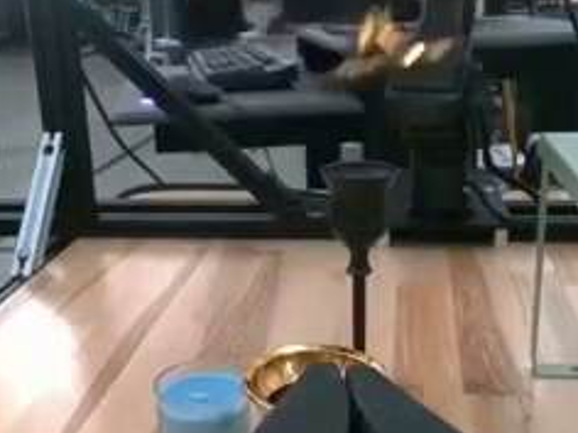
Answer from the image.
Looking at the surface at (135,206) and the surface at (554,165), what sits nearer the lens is the surface at (554,165).
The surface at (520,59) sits 45.3 inches from the camera.
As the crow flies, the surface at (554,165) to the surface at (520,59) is 31.0 inches.
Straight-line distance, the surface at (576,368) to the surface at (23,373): 14.1 inches.
